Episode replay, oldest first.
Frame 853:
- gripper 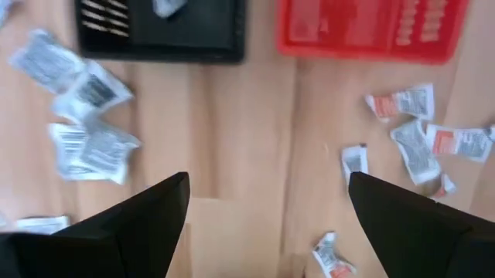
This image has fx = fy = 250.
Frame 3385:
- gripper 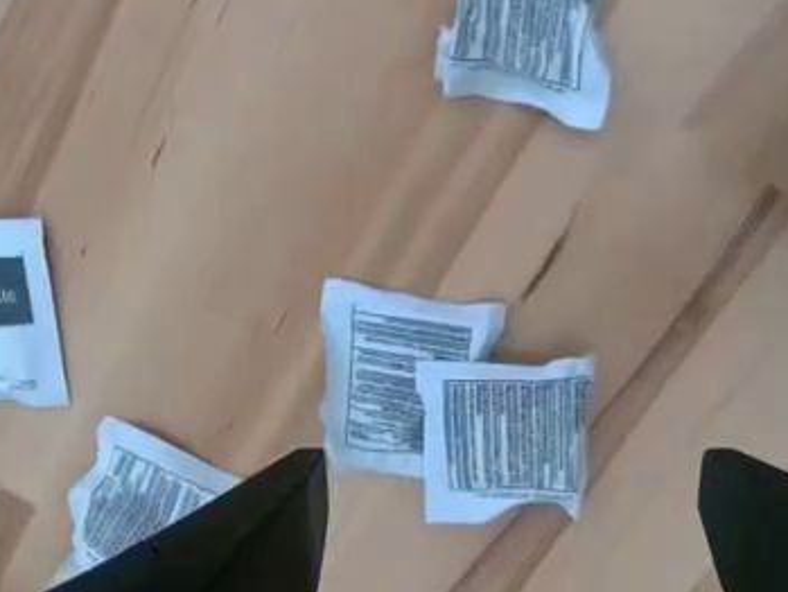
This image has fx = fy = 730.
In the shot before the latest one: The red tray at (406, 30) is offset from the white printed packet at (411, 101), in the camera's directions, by 1.9 centimeters left, 5.1 centimeters up and 2.3 centimeters back.
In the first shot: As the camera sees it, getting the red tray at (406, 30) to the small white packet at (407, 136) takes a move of 2.4 centimeters right, 8.1 centimeters down and 3.6 centimeters forward.
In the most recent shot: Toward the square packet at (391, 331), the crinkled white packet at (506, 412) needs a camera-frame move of 3.3 centimeters left, 2.3 centimeters up and 0.1 centimeters forward.
